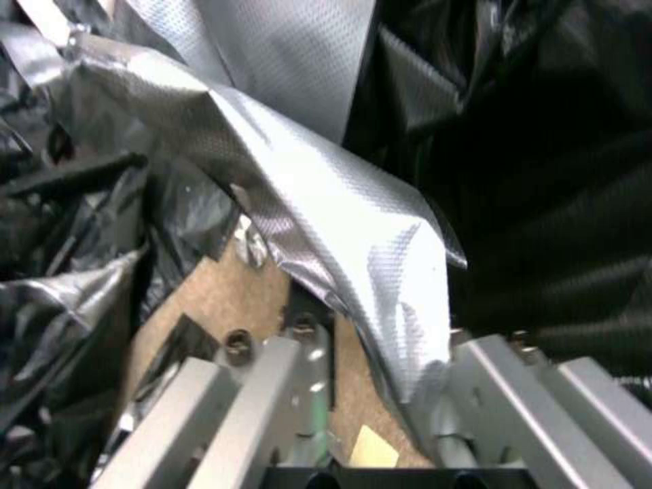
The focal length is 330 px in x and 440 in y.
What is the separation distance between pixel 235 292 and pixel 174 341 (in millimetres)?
66

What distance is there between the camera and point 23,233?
307 millimetres

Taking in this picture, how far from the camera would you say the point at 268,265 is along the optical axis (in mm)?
345

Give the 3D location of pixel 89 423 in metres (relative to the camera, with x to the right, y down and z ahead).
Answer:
(-0.204, 0.115, 0.285)

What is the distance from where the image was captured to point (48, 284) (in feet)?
0.870

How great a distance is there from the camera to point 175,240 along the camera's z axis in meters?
0.365

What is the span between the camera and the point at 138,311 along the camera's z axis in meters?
0.344

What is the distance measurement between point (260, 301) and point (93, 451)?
6.78 inches

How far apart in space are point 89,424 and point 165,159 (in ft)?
0.716

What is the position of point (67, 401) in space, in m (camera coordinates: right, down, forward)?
(-0.220, 0.099, 0.279)

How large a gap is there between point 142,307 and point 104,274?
0.059m

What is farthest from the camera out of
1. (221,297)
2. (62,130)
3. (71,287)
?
(62,130)

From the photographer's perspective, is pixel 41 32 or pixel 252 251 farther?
pixel 41 32

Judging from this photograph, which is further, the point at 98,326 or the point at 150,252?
the point at 150,252

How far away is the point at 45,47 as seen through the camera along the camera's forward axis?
0.481 metres

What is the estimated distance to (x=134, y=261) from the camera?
0.323 meters

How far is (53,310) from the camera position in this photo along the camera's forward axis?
0.266m

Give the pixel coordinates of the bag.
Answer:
(326, 204)
